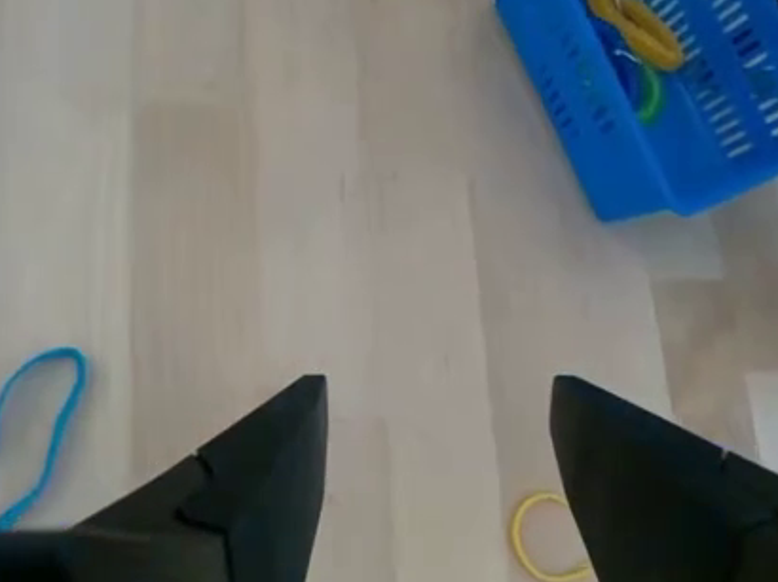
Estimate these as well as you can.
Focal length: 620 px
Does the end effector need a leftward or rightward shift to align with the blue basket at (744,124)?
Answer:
right
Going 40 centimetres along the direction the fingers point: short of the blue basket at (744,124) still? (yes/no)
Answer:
No
